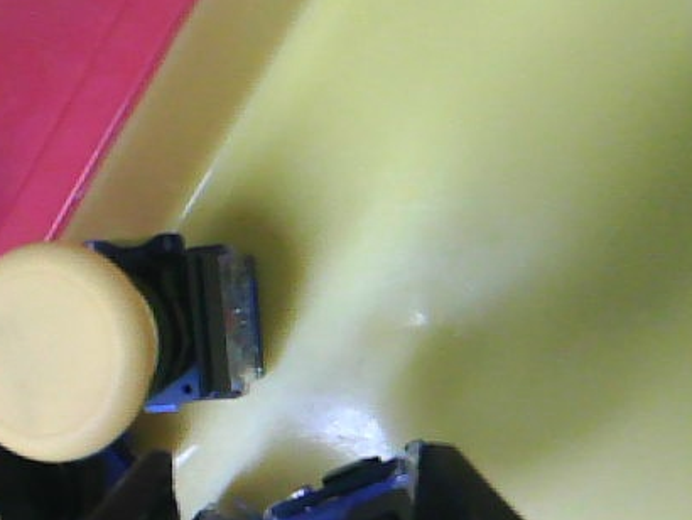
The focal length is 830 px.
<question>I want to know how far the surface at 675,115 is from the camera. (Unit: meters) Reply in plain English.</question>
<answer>The range from the camera to the surface at 675,115 is 0.196 meters.</answer>
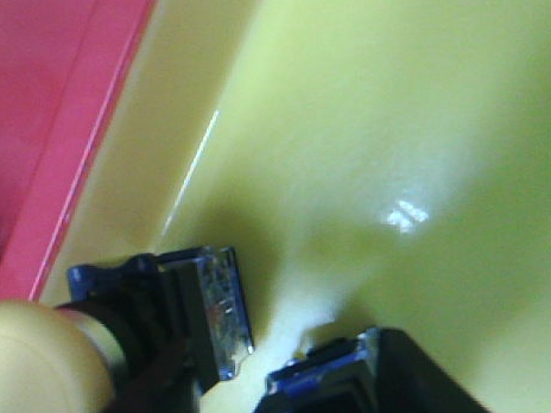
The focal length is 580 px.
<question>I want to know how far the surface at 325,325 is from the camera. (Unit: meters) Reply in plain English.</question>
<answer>The range from the camera to the surface at 325,325 is 0.166 meters.</answer>
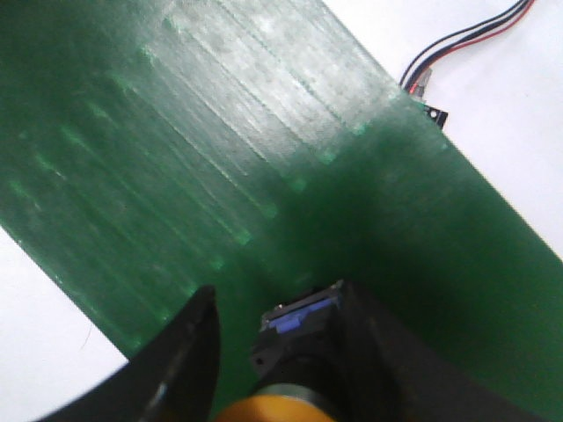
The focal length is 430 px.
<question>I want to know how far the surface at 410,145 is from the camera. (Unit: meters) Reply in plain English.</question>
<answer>The range from the camera to the surface at 410,145 is 0.154 meters.</answer>
